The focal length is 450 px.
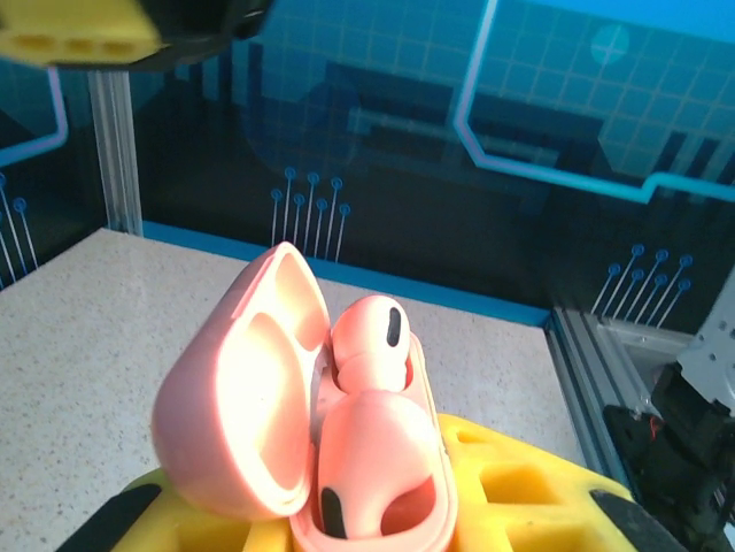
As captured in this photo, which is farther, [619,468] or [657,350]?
[657,350]

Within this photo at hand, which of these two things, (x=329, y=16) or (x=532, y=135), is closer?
(x=329, y=16)

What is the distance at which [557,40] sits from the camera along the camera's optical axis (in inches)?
21.50

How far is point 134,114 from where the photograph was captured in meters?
0.668

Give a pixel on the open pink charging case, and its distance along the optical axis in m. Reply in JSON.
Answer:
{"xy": [218, 408], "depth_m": 0.046}

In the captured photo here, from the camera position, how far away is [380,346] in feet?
0.261

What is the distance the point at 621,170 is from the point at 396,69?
13.29 inches

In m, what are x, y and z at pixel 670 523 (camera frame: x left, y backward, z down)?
(-0.283, -0.414, 0.232)

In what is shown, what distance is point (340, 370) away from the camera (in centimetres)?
8.0

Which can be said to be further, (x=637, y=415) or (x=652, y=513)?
(x=637, y=415)

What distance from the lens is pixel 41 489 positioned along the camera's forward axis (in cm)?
35.6

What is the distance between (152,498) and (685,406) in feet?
1.506

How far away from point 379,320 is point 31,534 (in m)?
0.396

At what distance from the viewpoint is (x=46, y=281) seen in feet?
1.874

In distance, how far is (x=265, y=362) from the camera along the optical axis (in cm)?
6.4

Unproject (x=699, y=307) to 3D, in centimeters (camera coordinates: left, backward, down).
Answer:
(-52.1, -69.2, 5.0)

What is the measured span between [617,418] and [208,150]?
66.7cm

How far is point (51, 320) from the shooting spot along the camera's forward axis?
51.4cm
